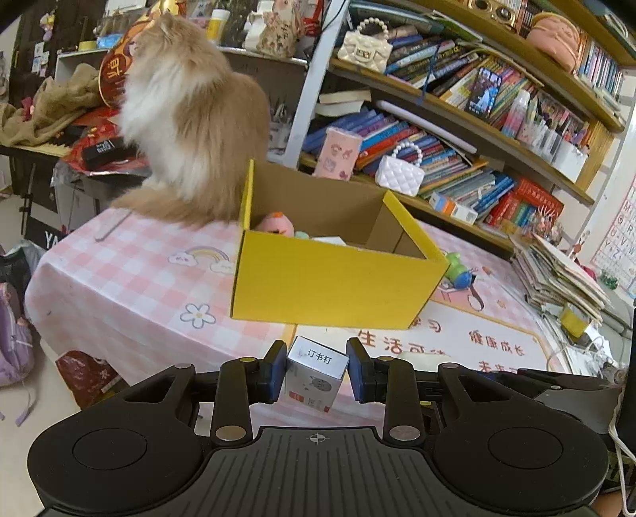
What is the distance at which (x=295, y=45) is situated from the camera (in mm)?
641

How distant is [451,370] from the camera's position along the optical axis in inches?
3.55

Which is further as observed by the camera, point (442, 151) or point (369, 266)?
point (442, 151)

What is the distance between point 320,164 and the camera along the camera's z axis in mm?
664

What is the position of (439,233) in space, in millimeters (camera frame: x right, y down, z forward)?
(329, -112, 765)

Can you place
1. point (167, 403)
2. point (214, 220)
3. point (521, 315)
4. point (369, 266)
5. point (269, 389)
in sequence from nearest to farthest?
1. point (167, 403)
2. point (269, 389)
3. point (369, 266)
4. point (214, 220)
5. point (521, 315)

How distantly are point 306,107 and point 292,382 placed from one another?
0.731 metres

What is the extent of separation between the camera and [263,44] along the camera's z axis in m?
0.561

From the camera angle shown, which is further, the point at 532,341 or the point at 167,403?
the point at 532,341

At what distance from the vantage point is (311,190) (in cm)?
47.5

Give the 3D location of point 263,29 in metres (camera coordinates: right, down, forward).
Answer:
(-0.136, -0.593, 0.528)

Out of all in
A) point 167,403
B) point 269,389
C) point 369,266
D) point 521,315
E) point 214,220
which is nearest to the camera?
point 167,403

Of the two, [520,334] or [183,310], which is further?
[520,334]

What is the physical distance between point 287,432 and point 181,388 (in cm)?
3.7

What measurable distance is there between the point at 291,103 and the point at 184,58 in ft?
2.069

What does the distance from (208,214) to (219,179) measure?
0.063 m

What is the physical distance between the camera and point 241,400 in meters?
0.074

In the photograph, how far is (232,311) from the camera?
0.326 meters

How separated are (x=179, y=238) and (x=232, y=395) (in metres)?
0.399

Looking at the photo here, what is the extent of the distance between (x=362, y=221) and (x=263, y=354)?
0.316m

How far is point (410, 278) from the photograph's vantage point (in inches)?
13.34

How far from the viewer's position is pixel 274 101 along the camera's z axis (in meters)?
0.900

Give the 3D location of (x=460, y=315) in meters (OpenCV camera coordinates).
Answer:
(0.250, 0.072, 0.481)
